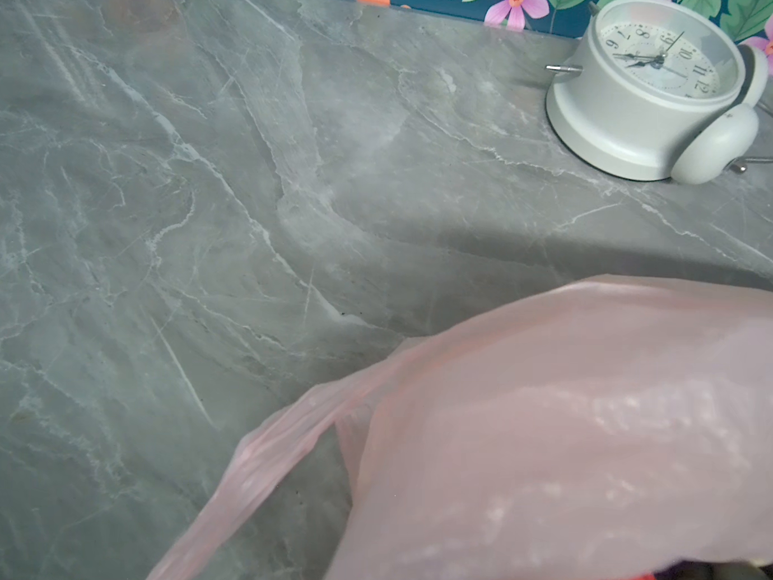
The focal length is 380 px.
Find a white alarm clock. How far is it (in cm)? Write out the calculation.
Pixel: (651, 102)
Edge pixels: (576, 49), (746, 148)
Size in pixels = √((746 - 576)² + (148 - 49)²) = 197 px
Actual size ≈ 11.9 cm
Depth = focal length × actual size / size in pixels = 380 × 11.9 / 197 = 23.0 cm
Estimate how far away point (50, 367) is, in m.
0.181
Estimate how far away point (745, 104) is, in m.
0.228
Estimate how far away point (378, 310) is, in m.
0.209
